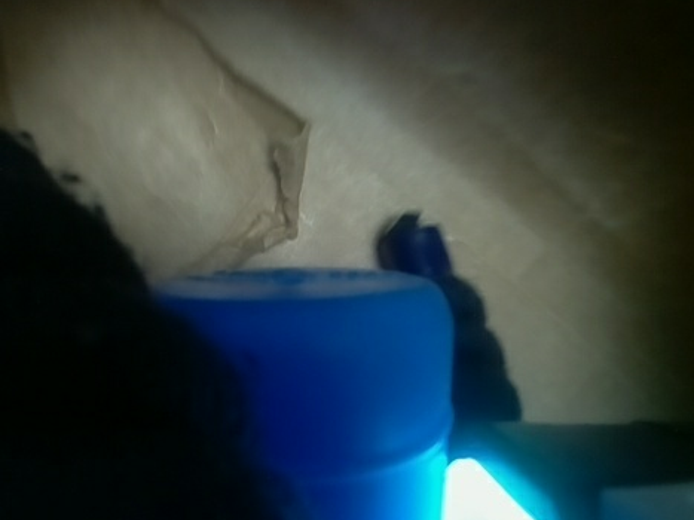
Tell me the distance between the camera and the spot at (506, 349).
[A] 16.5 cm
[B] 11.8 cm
B
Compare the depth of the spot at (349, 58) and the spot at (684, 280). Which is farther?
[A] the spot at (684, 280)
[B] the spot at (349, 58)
A
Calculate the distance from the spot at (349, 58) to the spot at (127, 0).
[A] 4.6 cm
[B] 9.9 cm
A
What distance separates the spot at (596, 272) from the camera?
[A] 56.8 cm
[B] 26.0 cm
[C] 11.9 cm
C
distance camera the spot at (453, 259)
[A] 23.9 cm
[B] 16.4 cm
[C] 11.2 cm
C
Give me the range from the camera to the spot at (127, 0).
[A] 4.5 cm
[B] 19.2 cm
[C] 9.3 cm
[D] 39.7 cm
C
